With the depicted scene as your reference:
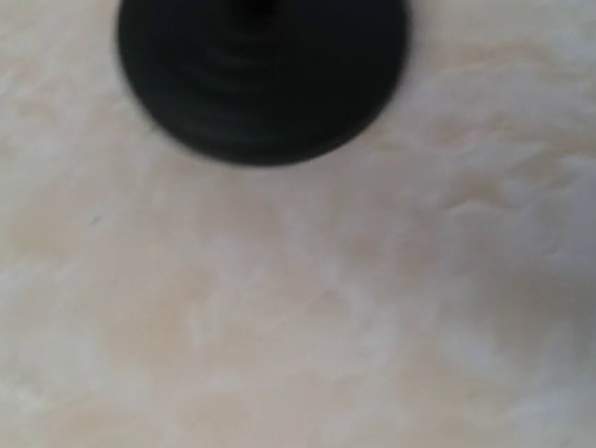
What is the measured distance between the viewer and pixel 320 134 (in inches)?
9.74

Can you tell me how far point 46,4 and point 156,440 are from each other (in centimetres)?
18.1

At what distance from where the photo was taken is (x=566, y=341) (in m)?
0.24

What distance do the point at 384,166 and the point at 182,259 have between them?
8.0 cm

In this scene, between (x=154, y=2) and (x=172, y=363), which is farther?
(x=154, y=2)

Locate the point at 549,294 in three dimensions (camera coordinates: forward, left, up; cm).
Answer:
(24.1, -8.8, -2.5)

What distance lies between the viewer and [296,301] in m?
0.24

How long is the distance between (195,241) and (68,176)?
0.184 feet

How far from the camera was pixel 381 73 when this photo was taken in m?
0.25

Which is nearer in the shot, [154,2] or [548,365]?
[548,365]

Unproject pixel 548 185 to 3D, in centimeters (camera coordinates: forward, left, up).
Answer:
(25.0, -9.1, 1.4)

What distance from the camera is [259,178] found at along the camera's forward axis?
256 millimetres

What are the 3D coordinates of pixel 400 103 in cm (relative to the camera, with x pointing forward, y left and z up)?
(26.0, -3.8, 4.4)

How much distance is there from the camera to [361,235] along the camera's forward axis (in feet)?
0.82

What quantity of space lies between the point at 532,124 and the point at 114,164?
0.16m

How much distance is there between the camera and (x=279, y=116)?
248 millimetres

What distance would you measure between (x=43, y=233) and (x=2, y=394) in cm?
6.1

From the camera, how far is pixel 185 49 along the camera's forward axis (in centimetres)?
25.4

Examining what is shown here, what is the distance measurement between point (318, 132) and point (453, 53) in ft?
0.21

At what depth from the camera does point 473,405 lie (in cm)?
23.3
